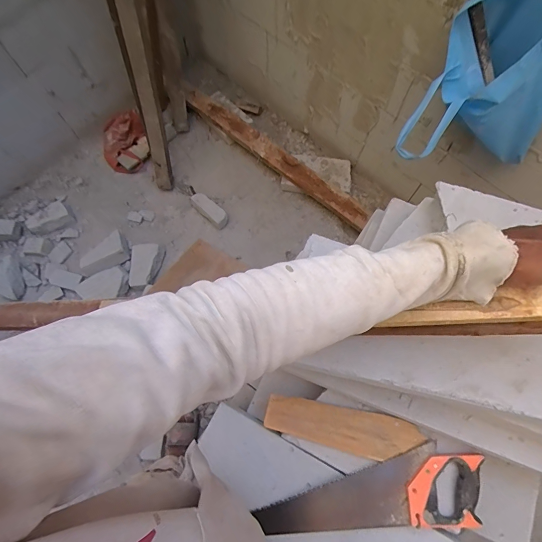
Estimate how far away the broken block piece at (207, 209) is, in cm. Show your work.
Opposite edges: (192, 195), (226, 224)
Real size ≈ 21.4 cm
Apparent size = √((226 - 192)² + (224 - 195)²) = 45 px
Focal length ≈ 340 px
Depth = focal length · real size / apparent size = 340 · 21.4 / 45 = 161.7 cm
